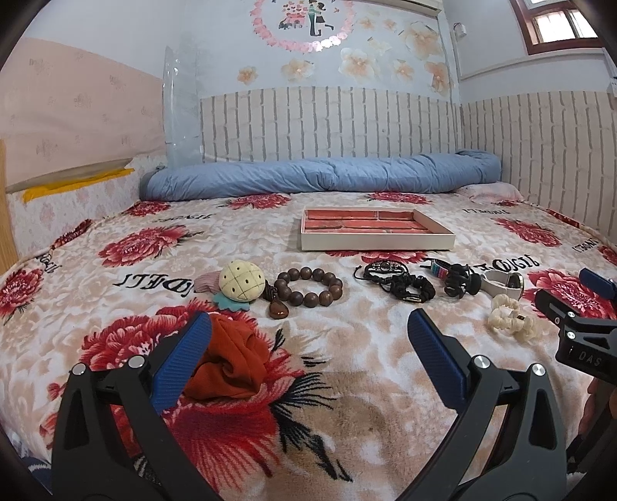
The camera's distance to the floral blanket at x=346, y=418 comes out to 14 centimeters.
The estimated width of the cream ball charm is 6 centimeters.
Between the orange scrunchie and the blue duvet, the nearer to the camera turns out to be the orange scrunchie.
